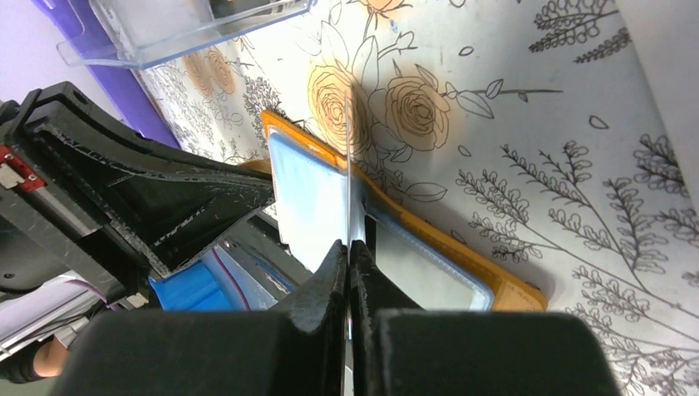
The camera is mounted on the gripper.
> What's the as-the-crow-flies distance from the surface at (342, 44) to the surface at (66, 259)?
roughly 154 millimeters
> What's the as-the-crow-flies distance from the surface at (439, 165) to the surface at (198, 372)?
roughly 104 millimeters
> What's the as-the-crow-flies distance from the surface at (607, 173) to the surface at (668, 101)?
roughly 20 millimeters
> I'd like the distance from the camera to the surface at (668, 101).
roughly 67 millimeters
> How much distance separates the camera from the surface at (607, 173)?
roughly 83 millimeters
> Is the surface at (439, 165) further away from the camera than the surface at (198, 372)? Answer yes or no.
yes
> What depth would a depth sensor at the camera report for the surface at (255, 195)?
roughly 217 millimeters
